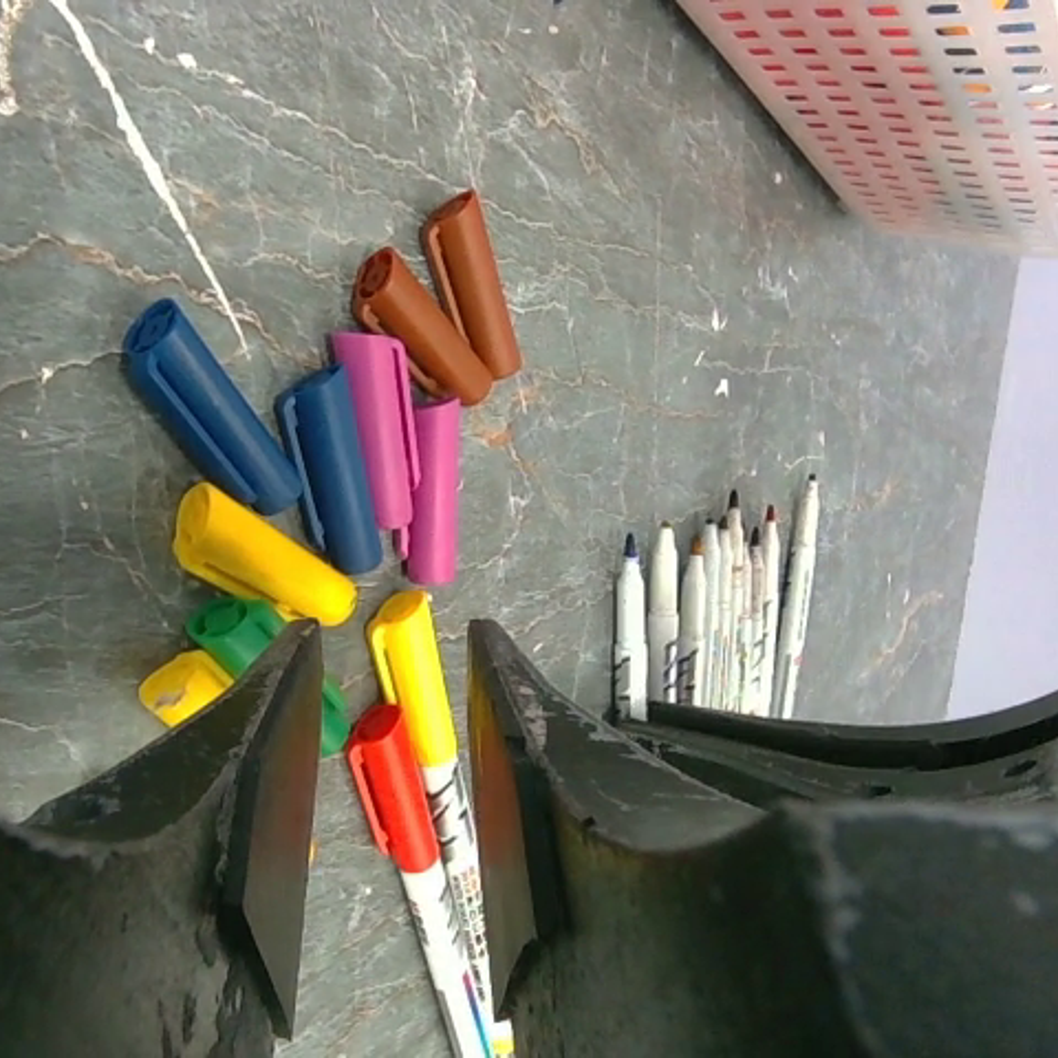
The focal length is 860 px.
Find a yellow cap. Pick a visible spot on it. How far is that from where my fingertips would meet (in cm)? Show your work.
Where the fingertips would meet: at (392, 639), depth ≈ 14.9 cm
Yellow cap: at (228, 545), depth ≈ 15.0 cm
Ahead = object depth - fingertip depth = 15.0 - 14.9 = 0.1 cm
Right of the fingertips ≈ -2.9 cm
Down from the fingertips ≈ -1.6 cm
Straight-line distance = √(ahead² + right² + down²) = √(0.1² + (-2.9)² + (-1.6)²) = 3.3 cm
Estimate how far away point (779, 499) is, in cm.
36.2
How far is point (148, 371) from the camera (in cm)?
13.6
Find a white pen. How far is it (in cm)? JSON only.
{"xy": [805, 523], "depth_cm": 36.9}
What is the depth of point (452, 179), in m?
0.196
